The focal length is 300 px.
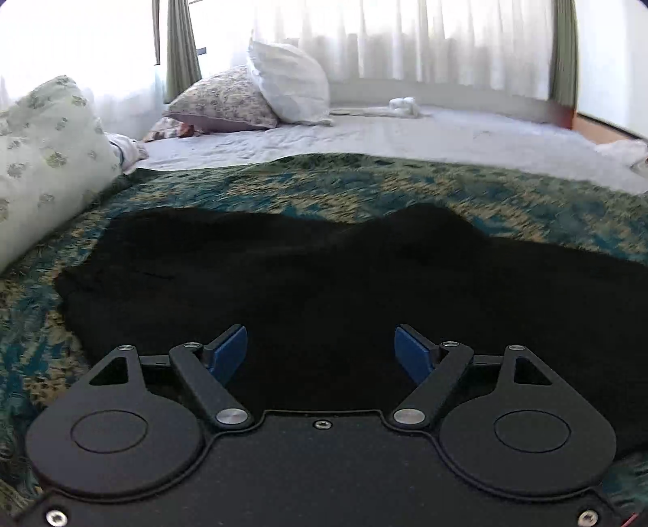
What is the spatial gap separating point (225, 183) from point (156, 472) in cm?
48.5

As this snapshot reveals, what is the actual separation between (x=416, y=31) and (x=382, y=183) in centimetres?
136.0

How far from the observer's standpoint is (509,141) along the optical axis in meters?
0.755

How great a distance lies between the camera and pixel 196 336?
0.584ft

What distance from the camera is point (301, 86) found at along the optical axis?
2.974 ft

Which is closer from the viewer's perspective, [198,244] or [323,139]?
[198,244]

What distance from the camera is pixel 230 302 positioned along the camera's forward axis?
0.201 metres

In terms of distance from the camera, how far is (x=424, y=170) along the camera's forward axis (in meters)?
0.489

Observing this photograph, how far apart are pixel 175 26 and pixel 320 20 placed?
0.794 metres

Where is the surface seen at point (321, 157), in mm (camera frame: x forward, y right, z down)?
(519, -3, -174)

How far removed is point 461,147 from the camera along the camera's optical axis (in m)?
0.656

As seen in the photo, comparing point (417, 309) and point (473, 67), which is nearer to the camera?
point (417, 309)

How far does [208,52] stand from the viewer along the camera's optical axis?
4.412 ft

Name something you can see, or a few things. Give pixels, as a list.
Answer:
- floral pillow [45, 154]

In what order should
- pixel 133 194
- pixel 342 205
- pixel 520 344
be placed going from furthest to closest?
pixel 133 194
pixel 342 205
pixel 520 344

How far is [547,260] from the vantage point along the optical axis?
24.0 centimetres

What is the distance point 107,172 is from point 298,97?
643mm

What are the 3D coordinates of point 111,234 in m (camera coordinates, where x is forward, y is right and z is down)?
(0.275, -0.236, -0.022)
